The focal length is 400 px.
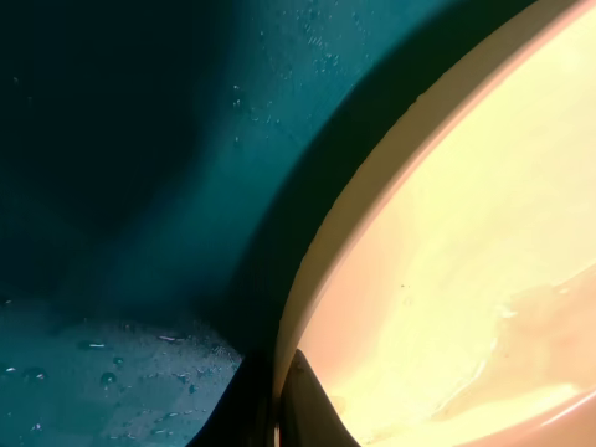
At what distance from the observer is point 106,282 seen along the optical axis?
75 millimetres

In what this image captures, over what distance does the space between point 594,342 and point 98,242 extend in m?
0.171

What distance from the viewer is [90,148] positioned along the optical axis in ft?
0.203

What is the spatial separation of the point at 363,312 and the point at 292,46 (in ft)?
0.211

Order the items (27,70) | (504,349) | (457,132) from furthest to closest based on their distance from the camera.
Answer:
(504,349) > (457,132) > (27,70)

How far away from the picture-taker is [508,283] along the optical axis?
0.116 meters

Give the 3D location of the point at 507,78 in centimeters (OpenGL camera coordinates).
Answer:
(4.1, 2.8, -8.1)

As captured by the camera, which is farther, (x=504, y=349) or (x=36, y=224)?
(x=504, y=349)

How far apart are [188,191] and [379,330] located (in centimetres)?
6.4

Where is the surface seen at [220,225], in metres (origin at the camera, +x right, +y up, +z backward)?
(-0.015, 0.000, -0.077)

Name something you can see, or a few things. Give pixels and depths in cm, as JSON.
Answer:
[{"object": "tray", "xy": [61, 186], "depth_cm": 6.3}, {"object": "plate", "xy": [471, 248], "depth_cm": 10.3}]

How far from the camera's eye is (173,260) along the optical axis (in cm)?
7.8

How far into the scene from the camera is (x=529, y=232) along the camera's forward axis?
0.355 ft

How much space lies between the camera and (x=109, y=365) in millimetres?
86

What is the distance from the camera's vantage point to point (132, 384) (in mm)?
91

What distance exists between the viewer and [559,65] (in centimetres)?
8.4

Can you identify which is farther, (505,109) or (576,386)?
(576,386)
